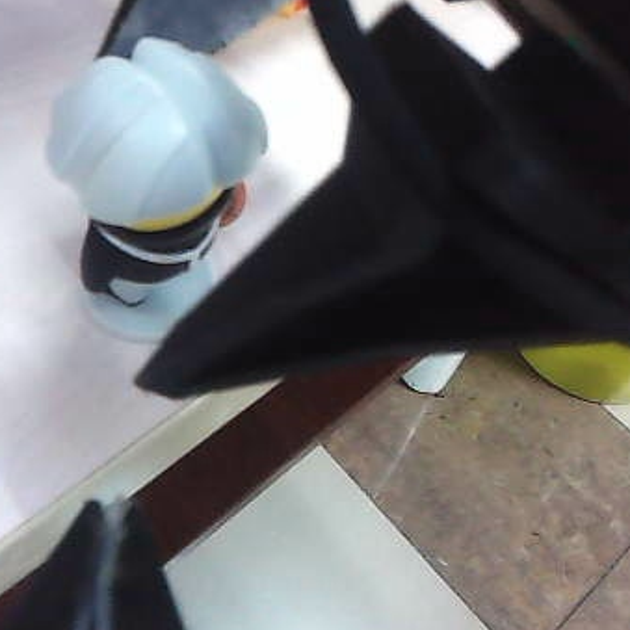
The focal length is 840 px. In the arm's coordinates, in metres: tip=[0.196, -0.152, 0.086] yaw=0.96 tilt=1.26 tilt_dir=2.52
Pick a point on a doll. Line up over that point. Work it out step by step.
Doll: at (155, 144)
Spot straight below the gripper: below the image
Gap right in the image ≈ 0.000 m
Gap up in the image ≈ 0.067 m
Image right, in the arm's axes = (cos(yaw), sin(yaw)) = (cos(0.96), sin(0.96)) = (0.574, 0.819)
Image up, in the arm's axes = (-sin(yaw), cos(yaw)) = (-0.819, 0.574)
Move = gap right × image right + gap up × image up = 0.000 × (0.574, 0.819) + 0.067 × (-0.819, 0.574) = (-0.055, 0.038) m
Goal = tip + move = (0.196, -0.152) + (-0.055, 0.038) = (0.141, -0.114) m
Distance to move = √((-0.055)² + 0.038²) = 0.067 m
Lined up to begin with (within 0.02 m)? 0.067 ≥ 0.02, so no
